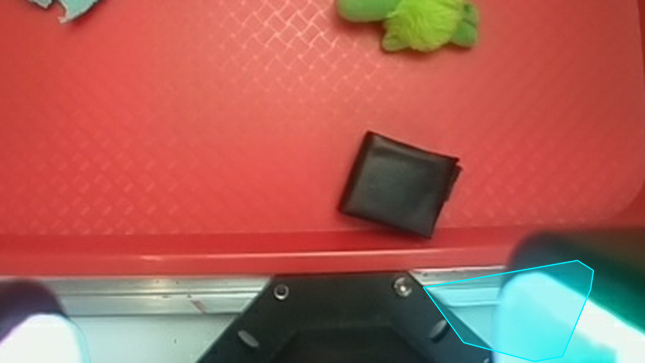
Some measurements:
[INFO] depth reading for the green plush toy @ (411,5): 26.8 cm
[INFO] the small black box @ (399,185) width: 4.8 cm
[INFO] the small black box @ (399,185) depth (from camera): 27.1 cm
